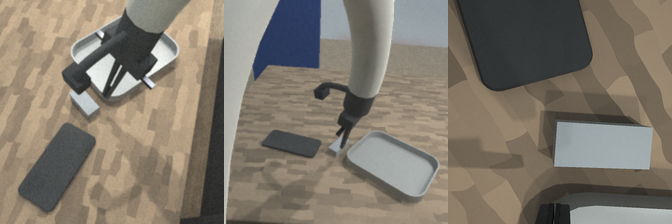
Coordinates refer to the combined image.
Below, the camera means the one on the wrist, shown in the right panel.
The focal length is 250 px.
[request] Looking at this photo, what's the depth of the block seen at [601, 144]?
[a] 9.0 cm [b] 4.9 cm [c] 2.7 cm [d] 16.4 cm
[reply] d
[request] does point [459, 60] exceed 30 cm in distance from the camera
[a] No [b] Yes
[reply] a
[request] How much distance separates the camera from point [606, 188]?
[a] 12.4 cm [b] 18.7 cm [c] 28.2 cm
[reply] b
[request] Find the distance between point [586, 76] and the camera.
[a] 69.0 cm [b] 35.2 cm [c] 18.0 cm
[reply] c
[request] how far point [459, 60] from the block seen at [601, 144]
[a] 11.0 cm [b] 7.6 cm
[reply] a
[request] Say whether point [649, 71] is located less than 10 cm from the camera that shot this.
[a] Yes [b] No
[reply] b
